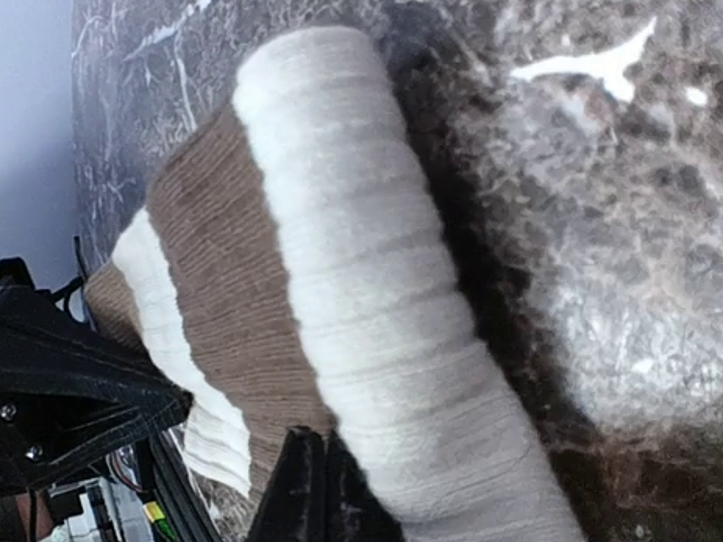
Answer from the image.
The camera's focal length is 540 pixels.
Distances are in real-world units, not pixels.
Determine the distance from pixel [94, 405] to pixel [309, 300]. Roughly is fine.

Close to 143 mm.

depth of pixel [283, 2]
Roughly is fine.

Approximately 94 mm.

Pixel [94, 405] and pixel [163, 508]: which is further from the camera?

Pixel [163, 508] is further.

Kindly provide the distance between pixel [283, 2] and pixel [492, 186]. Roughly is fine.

~61 mm

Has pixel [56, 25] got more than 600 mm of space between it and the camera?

no

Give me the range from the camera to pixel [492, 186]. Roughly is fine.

Pixel [492, 186] sits about 62 mm away.

